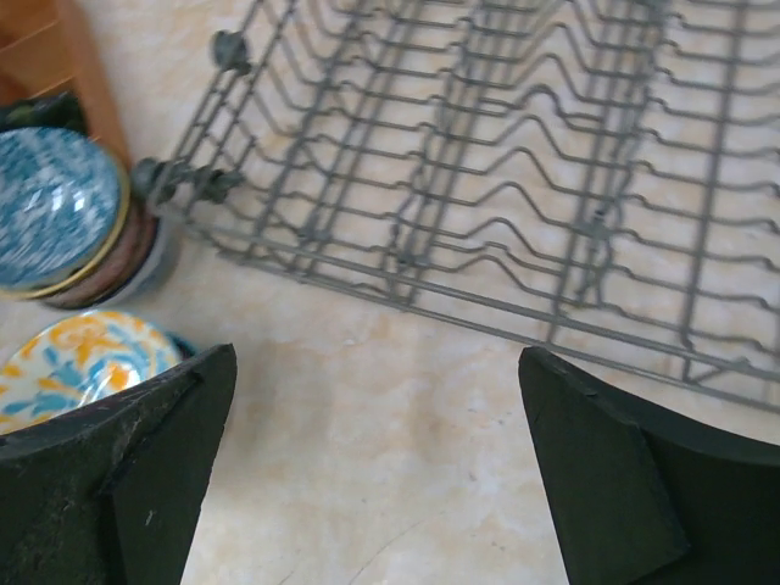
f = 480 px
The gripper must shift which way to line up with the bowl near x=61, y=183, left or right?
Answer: left
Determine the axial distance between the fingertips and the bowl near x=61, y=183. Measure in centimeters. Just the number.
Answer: 21.0
